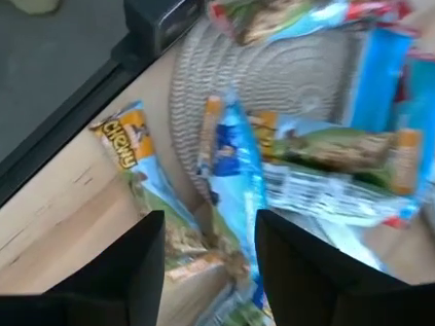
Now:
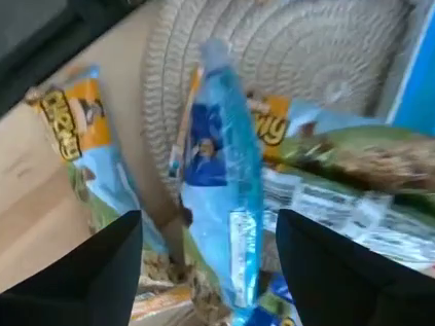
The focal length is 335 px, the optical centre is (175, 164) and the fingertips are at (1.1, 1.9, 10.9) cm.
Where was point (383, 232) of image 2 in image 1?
[345, 199]
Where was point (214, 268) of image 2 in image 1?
[236, 233]
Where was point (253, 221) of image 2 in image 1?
[260, 197]
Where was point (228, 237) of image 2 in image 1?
[244, 210]
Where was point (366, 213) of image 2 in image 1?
[333, 187]
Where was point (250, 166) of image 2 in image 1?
[254, 162]
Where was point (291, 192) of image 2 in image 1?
[283, 177]
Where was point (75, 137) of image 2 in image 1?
[131, 151]
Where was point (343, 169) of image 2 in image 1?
[317, 159]
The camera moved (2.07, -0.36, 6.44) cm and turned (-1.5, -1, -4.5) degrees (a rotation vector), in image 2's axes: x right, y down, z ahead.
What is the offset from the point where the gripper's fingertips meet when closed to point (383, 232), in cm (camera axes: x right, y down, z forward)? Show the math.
Match in image 1: (345, 199)
Lens distortion: small
With the camera's turn undone = (345, 199) rotated by (1.5, 1, 4.5) degrees = (349, 204)
Disparity in x = 349 - 383 = -34 px
Pixels from centre = 349 - 175 = 174 px
Depth = (focal length * move right - pixels from centre * move ahead) / disparity = (335 * 2.07 - 174 * 6.44) / (-34) = (693.45 - 1120.56) / (-34) = -427.11 / (-34) = 12.6 cm
Right of the camera = (x - centre x) * depth / focal length = (383 - 175) * 12.6 / 335 = 7.8 cm
Down from the camera = (y - centre y) * depth / focal length = (232 - 164) * 12.6 / 335 = 2.6 cm
Offset = (right, down, depth) - fingertips = (7.8, 2.6, 12.6) - (1.1, 1.9, 10.9) = (6.7, 0.7, 1.7) cm
If I closed now, would that point be between the fingertips? no
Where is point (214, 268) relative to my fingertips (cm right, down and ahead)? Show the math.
Match in image 1: (236, 233)
Lens distortion: small
With the camera's turn undone = (236, 233) rotated by (1.5, 1, 4.5) degrees = (236, 229)
Disparity in y = 229 - 268 = -39 px
Pixels from centre = 229 - 164 = 65 px
Depth = (focal length * move down - pixels from centre * move ahead) / disparity = (335 * (-0.36) - 65 * 6.44) / (-39) = (-120.6 - 418.6) / (-39) = -539.2 / (-39) = 13.8 cm
Right of the camera = (x - centre x) * depth / focal length = (214 - 175) * 13.8 / 335 = 1.6 cm
Down from the camera = (y - centre y) * depth / focal length = (268 - 164) * 13.8 / 335 = 4.3 cm
Offset = (right, down, depth) - fingertips = (1.6, 4.3, 13.8) - (1.1, 1.9, 10.9) = (0.5, 2.4, 2.9) cm
If I closed now, would that point be between the fingertips? no
